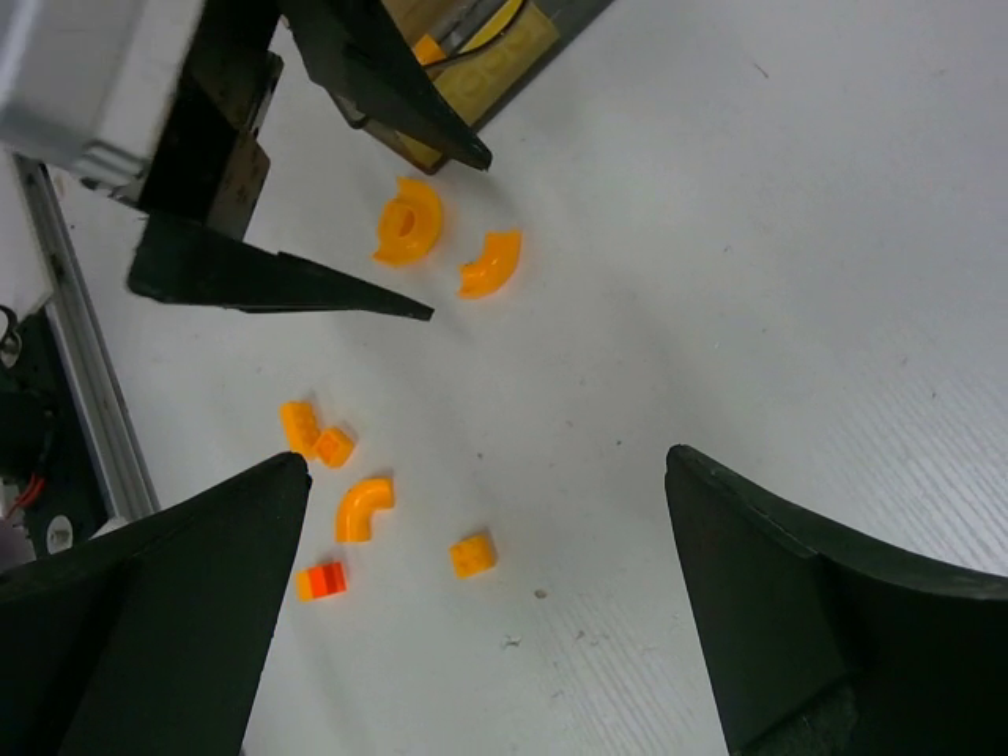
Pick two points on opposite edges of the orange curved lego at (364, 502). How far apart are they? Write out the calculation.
Real size ≈ 3.2 cm
Opposite edges: (364, 481), (364, 541)
Apparent size = 541 - 481 = 60 px
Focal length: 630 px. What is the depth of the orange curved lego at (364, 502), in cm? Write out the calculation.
Depth = focal length × real size / apparent size = 630 × 3.2 / 60 = 33.6 cm
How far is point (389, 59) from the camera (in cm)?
20.3
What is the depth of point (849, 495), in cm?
23.5
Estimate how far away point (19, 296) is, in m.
0.509
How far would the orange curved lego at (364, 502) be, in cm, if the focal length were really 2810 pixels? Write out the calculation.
Depth = focal length × real size / apparent size = 2810 × 3.2 / 60 = 149.9 cm
